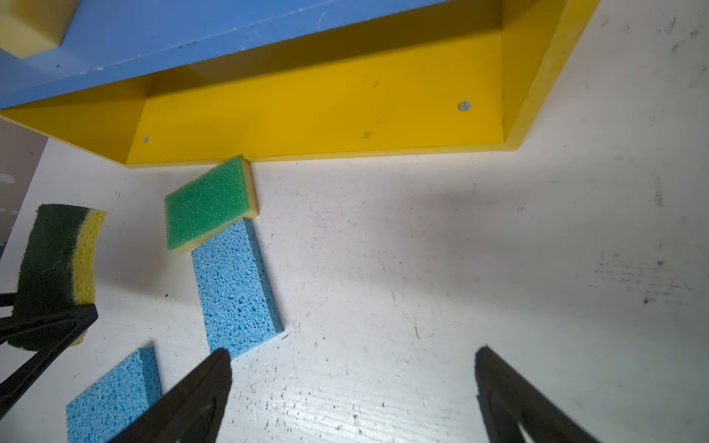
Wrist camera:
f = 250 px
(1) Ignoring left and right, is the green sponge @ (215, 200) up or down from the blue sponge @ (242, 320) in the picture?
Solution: Up.
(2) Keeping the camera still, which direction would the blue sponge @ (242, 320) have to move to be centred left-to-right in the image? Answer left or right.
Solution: Right.
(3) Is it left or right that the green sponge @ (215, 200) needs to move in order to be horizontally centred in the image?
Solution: Right.
